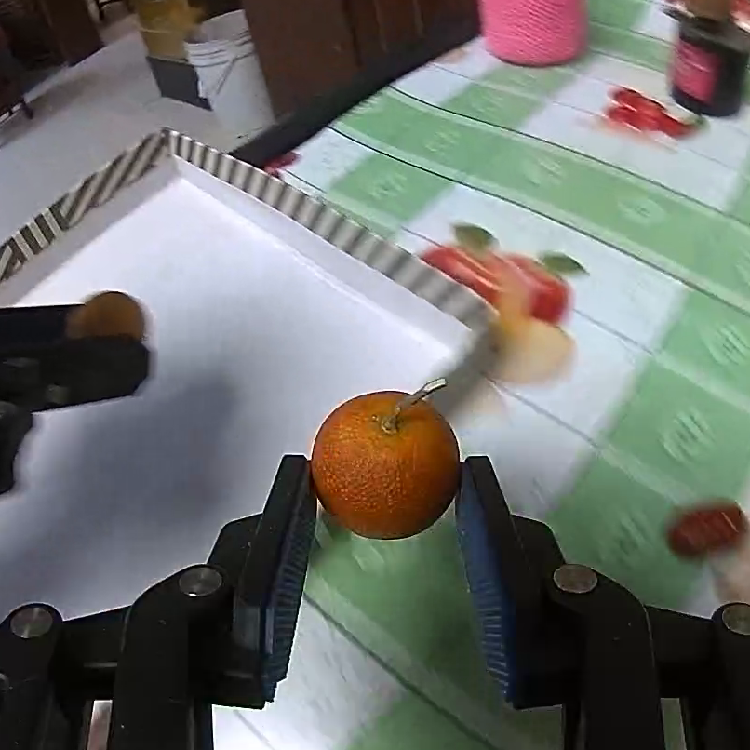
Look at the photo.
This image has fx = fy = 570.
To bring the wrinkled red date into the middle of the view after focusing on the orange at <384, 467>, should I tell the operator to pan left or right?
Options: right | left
right

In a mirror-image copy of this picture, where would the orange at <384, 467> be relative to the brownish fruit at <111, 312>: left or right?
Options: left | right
left

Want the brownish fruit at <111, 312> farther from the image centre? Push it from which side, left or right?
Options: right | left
right

